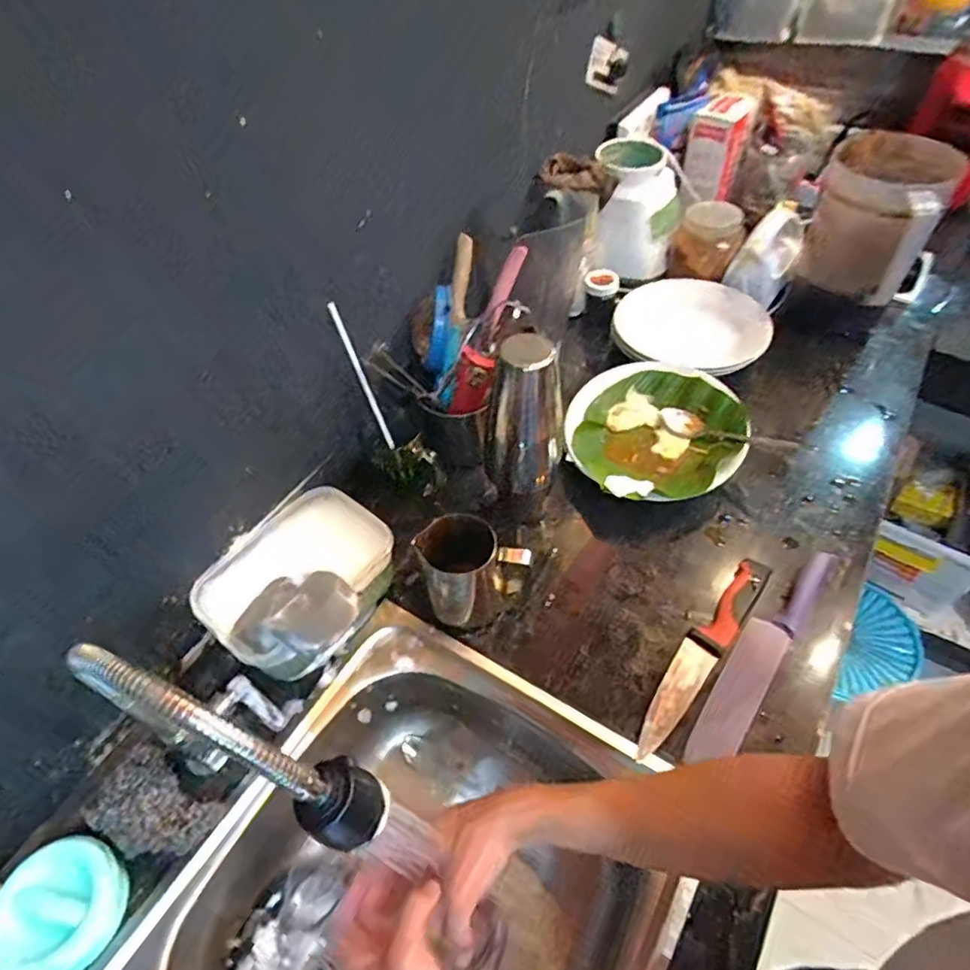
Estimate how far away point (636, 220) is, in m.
0.924
